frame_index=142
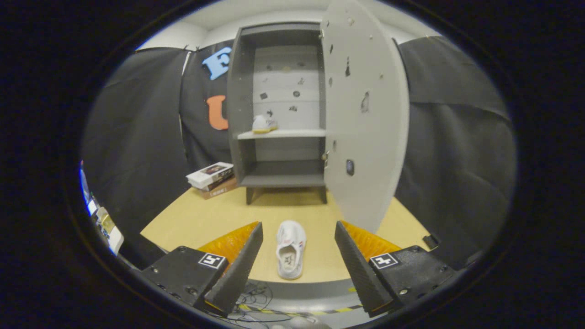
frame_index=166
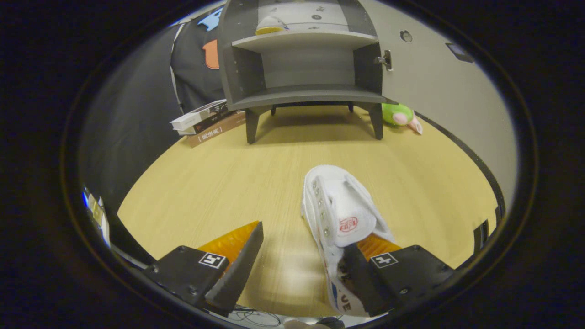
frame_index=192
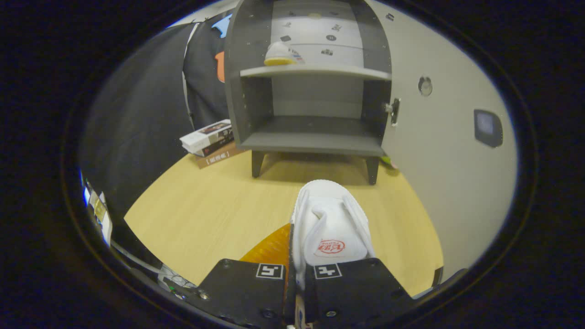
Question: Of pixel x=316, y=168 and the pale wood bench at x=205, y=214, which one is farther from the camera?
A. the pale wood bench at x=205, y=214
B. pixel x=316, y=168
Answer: B. pixel x=316, y=168

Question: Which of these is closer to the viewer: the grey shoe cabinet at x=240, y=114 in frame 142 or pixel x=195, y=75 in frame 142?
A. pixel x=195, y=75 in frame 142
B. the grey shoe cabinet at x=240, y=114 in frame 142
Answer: B. the grey shoe cabinet at x=240, y=114 in frame 142

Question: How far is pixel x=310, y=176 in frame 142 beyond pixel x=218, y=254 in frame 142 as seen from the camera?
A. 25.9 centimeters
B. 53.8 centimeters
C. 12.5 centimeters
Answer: B. 53.8 centimeters

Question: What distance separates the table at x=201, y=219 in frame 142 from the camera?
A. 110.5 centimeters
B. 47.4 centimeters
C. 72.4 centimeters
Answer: B. 47.4 centimeters

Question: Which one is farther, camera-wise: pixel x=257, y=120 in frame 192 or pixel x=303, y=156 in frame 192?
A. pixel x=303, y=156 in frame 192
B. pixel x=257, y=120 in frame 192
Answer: A. pixel x=303, y=156 in frame 192

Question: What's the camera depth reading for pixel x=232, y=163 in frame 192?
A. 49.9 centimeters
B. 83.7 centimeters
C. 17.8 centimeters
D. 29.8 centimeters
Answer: A. 49.9 centimeters

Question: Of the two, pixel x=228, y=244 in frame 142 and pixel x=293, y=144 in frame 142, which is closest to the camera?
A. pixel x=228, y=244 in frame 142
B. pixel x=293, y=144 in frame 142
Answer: A. pixel x=228, y=244 in frame 142

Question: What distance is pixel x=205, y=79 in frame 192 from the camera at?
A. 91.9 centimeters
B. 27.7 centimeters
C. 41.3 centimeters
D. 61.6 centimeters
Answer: D. 61.6 centimeters

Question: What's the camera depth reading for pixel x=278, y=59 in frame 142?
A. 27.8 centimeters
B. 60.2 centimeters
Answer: B. 60.2 centimeters

